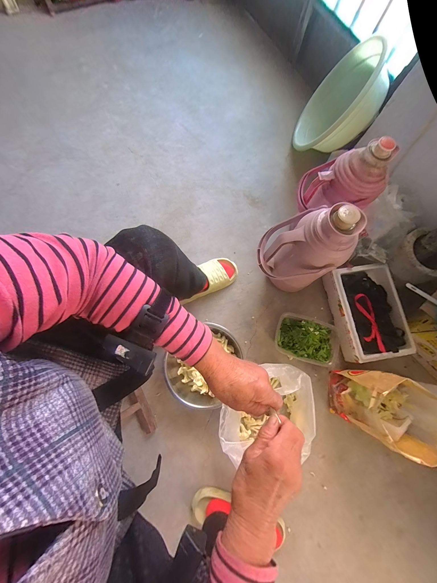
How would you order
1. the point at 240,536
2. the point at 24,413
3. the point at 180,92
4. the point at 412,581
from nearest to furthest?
the point at 24,413
the point at 240,536
the point at 412,581
the point at 180,92

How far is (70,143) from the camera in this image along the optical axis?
903 mm

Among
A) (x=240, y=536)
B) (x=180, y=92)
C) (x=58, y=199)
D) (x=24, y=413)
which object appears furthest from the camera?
(x=180, y=92)

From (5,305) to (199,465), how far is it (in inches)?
28.31

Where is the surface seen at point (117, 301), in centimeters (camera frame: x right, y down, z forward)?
(-12.3, 1.2, 26.8)

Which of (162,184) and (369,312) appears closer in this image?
(369,312)

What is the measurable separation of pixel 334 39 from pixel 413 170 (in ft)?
1.977

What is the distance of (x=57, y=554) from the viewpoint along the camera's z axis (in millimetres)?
142

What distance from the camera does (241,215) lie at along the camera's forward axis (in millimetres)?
864

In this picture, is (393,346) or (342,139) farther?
(342,139)

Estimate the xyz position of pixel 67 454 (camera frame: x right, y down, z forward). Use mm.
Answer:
(-118, 128, 172)

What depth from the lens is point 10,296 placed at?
0.179 m

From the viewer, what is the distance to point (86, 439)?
197 millimetres

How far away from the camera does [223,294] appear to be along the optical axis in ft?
2.685

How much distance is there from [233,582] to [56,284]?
35.4 centimetres

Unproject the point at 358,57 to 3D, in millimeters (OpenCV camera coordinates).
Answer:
(494, -827, 776)

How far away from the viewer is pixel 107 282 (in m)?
0.259

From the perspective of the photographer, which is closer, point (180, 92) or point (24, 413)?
point (24, 413)

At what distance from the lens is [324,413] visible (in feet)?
2.329

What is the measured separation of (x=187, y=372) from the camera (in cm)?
67.7

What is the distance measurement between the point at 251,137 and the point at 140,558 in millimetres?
1259

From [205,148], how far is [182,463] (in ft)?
3.777

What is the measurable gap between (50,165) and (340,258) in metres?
1.136
